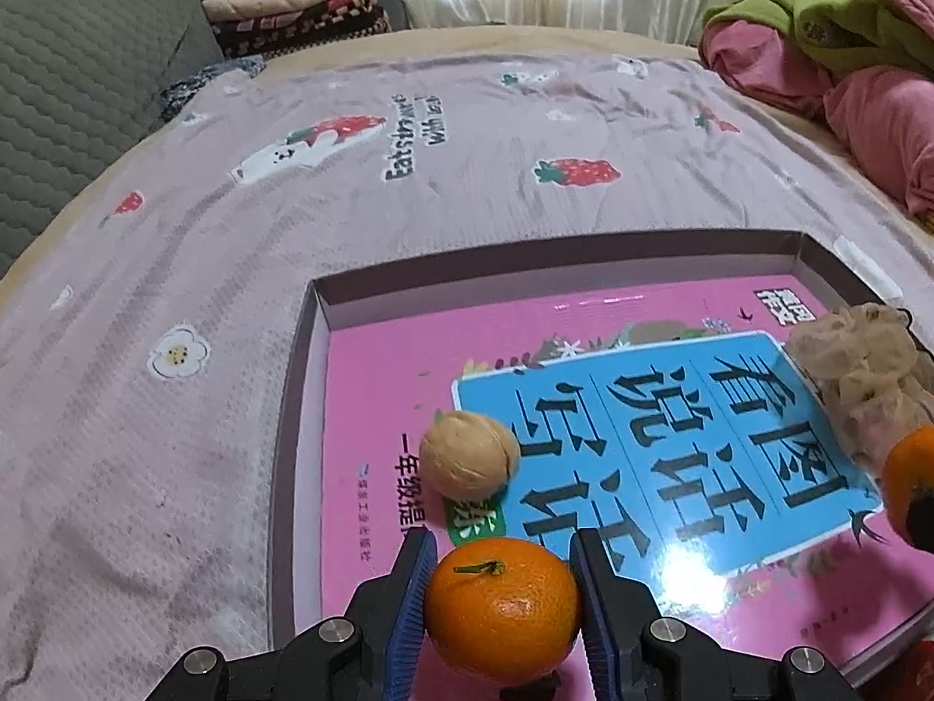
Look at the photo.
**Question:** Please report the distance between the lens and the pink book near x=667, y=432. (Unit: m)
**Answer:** 0.181 m.

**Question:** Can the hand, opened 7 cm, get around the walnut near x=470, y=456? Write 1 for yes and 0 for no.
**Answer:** 1

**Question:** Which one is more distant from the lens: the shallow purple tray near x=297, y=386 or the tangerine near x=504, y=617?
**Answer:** The shallow purple tray.

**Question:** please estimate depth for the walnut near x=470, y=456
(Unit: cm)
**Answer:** 14.8 cm.

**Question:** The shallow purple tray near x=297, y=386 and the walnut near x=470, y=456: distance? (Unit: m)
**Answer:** 0.081 m.

